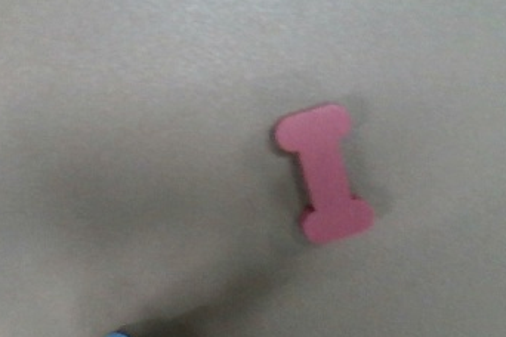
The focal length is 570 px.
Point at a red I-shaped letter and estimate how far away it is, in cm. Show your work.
Position in the image: (311, 133)
Edges: (307, 109), (340, 238)
Size in the image = sqrt((340 - 307)**2 + (238 - 109)**2) = 133 px
Real size ~ 3.2 cm
Distance = focal length * real size / size in the image = 570 * 3.2 / 133 = 13.7 cm
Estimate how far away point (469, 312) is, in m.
0.145
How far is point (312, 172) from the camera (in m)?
0.133
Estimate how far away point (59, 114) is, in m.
0.139
